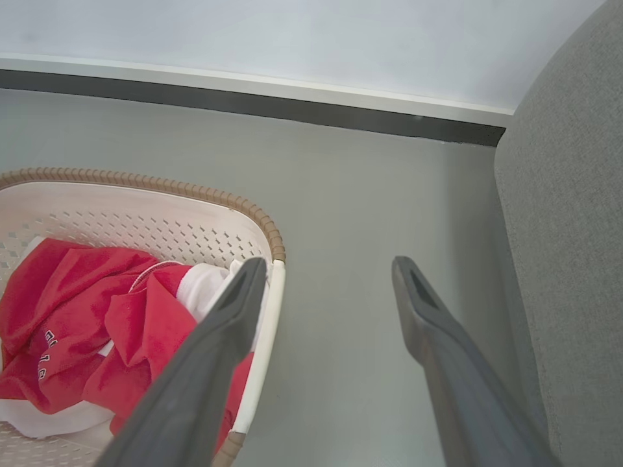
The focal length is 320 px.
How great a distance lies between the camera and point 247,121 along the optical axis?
0.539 metres

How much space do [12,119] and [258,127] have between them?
410mm

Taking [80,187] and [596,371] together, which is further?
[80,187]

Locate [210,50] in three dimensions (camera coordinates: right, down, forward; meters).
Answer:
(-0.145, -0.265, 0.492)

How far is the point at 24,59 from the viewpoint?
534mm

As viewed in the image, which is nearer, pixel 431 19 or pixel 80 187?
pixel 80 187

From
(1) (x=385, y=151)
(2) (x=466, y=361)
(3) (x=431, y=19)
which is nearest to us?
(2) (x=466, y=361)

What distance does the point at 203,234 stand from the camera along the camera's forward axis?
0.332m

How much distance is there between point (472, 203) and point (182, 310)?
0.388 metres

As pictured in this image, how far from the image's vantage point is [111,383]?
0.905ft

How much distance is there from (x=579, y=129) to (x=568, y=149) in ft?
0.051

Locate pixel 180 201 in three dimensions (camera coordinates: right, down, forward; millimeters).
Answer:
(-122, -30, 313)

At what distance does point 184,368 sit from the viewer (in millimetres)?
70

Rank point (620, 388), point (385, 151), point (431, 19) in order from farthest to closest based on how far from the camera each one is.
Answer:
point (385, 151), point (431, 19), point (620, 388)

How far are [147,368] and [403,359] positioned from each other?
0.247m

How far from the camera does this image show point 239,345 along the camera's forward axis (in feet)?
0.285

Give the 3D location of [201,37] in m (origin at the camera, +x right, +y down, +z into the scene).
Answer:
(-0.154, -0.276, 0.480)

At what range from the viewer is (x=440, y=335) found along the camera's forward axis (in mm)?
74

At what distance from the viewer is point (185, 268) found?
12.81 inches

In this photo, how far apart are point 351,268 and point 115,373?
0.851 ft

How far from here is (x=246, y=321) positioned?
90mm

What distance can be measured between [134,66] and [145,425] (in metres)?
0.597

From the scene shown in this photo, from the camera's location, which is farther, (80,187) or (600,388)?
(80,187)
